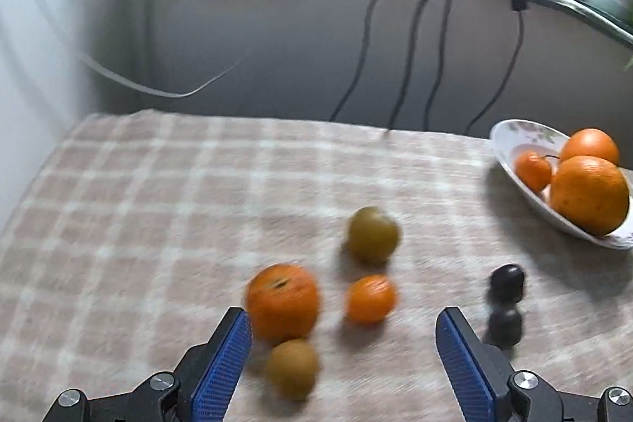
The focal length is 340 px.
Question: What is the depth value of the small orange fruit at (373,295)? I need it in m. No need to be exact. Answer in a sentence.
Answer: The camera is separated from the small orange fruit at (373,295) by 0.17 m.

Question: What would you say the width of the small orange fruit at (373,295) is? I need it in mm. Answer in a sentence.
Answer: The physical width of the small orange fruit at (373,295) comes out to 26 mm.

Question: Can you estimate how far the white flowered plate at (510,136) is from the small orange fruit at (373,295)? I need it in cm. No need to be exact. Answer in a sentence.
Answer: A string stretched from the small orange fruit at (373,295) to the white flowered plate at (510,136) would measure 24 cm.

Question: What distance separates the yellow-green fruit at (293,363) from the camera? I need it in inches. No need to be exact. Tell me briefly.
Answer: The yellow-green fruit at (293,363) sits 5 in from the camera.

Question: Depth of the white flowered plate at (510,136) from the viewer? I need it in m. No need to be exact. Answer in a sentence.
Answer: In camera coordinates, the white flowered plate at (510,136) has a depth of 0.31 m.

